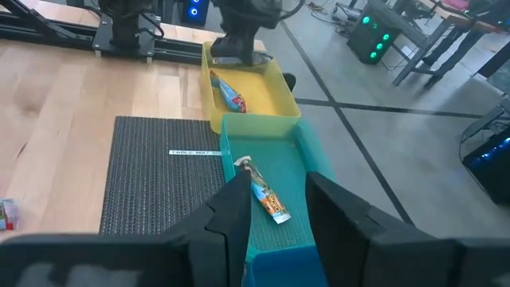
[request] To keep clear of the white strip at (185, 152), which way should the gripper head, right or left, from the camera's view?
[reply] right
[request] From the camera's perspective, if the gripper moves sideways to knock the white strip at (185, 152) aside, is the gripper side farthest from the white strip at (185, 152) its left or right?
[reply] right
